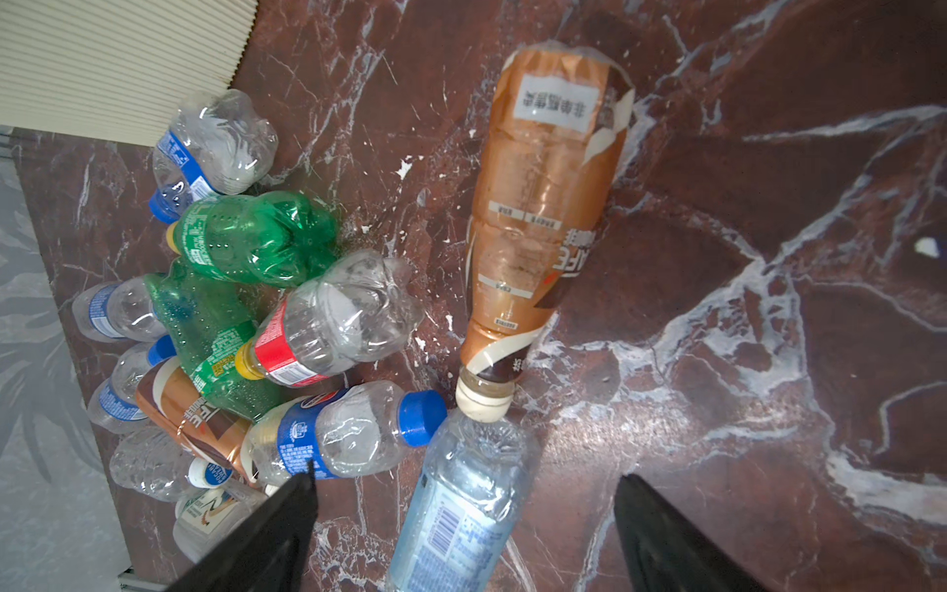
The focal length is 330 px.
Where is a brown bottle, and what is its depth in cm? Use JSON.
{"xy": [543, 204], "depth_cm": 12.9}
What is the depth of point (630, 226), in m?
0.168
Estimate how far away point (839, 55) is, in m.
0.130
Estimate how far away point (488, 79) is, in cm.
19.1
